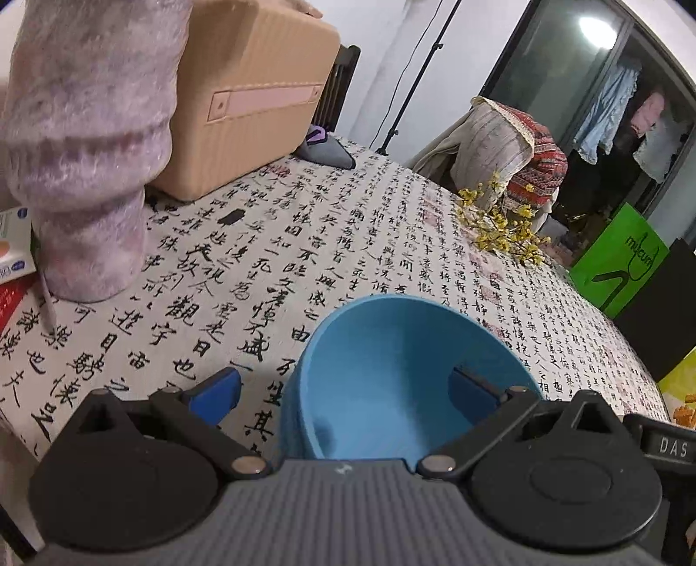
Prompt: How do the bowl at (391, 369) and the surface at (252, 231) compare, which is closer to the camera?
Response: bowl at (391, 369)

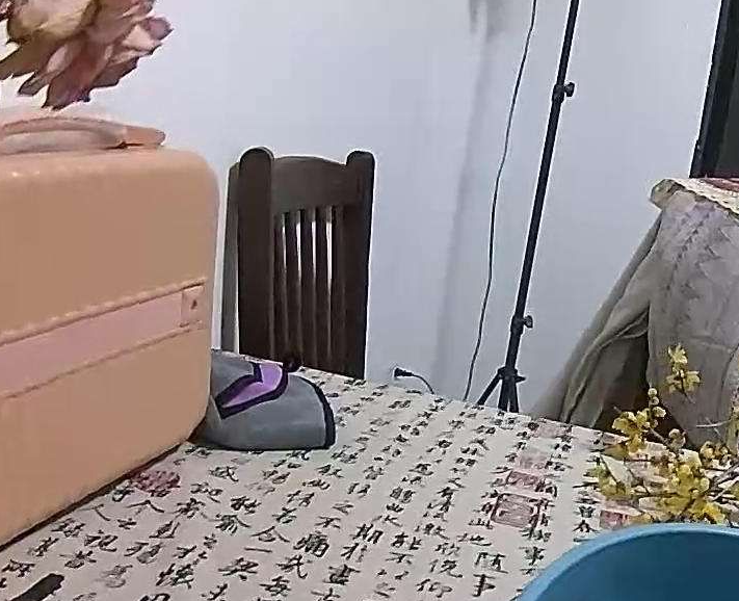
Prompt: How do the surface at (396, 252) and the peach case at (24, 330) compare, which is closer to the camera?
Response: peach case at (24, 330)

